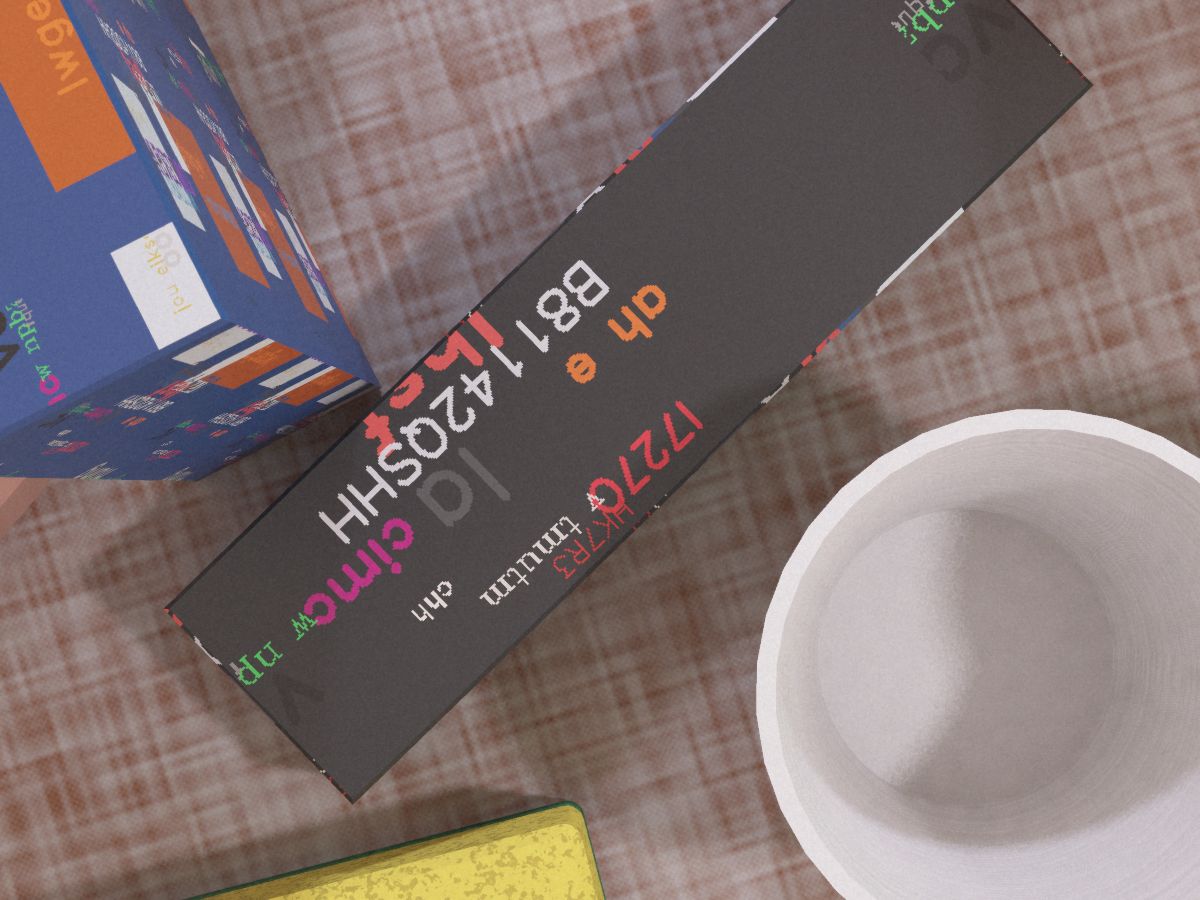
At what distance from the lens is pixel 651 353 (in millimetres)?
421

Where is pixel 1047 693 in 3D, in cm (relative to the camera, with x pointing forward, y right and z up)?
(45.1, 8.3, -4.5)

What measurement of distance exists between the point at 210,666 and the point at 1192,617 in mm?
180

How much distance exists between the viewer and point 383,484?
1.382 ft

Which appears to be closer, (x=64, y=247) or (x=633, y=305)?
(x=64, y=247)

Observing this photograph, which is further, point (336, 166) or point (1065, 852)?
point (336, 166)

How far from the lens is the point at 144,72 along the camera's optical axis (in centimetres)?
32.0

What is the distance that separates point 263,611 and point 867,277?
12.0cm

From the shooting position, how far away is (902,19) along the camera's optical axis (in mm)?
422

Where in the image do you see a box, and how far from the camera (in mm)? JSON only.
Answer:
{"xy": [616, 364], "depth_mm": 421}

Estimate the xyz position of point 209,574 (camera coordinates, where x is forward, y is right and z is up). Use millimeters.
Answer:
(421, -68, -22)

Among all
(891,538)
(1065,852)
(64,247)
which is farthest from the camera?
(891,538)

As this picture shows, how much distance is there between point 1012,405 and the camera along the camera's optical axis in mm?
456

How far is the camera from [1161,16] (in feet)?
1.499

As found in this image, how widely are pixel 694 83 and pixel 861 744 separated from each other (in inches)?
5.05

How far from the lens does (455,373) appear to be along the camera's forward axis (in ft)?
1.383

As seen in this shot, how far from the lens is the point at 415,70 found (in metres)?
0.458

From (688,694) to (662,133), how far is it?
10.7 centimetres
